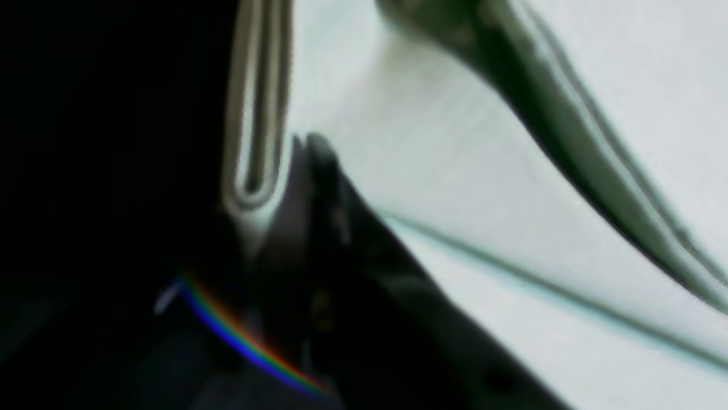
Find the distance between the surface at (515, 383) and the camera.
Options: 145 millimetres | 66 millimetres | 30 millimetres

66 millimetres

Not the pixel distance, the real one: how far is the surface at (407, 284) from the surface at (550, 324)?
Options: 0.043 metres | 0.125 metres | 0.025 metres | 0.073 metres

0.125 metres

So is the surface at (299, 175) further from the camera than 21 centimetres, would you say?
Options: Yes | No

No

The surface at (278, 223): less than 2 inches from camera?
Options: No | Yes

No

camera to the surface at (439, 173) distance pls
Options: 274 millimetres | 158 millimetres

158 millimetres

